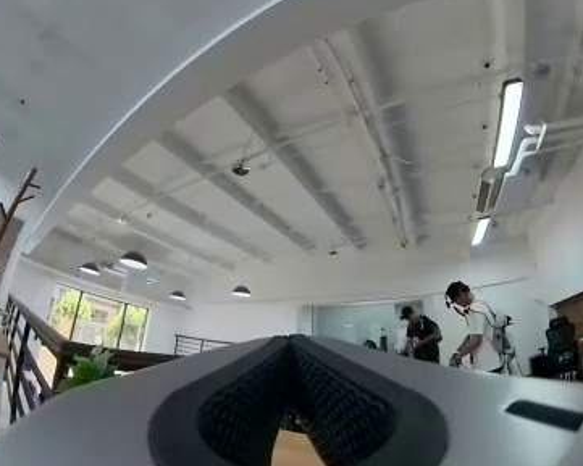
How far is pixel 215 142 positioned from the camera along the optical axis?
135.86 inches

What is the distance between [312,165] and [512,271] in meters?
4.92

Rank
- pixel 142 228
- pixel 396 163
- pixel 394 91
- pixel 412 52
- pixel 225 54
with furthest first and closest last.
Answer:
pixel 142 228
pixel 396 163
pixel 394 91
pixel 412 52
pixel 225 54

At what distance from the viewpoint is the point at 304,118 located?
290.9cm

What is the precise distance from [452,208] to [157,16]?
17.719ft

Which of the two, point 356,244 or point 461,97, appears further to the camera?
point 356,244

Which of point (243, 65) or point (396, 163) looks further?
point (396, 163)

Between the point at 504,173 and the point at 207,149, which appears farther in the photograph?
the point at 207,149

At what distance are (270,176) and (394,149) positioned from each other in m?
2.09

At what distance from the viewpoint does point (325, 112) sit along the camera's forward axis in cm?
278.1

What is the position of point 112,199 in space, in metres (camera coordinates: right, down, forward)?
(-3.897, -0.704, 4.575)

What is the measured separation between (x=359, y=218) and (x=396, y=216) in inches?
36.43

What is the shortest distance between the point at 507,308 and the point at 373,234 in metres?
3.45

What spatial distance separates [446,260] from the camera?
203.91 inches

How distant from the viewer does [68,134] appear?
9.834 ft

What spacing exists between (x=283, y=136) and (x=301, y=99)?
0.63 meters

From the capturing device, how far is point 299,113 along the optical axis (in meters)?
2.85

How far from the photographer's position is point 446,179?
3529 mm

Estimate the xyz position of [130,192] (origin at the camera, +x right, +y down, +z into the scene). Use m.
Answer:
(-3.277, -0.794, 4.381)

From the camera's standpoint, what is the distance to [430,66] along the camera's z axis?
6.488 ft

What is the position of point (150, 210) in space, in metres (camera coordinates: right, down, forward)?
(-3.115, -0.480, 4.961)

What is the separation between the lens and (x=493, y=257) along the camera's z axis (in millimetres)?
4623

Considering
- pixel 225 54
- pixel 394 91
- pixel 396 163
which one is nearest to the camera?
pixel 225 54
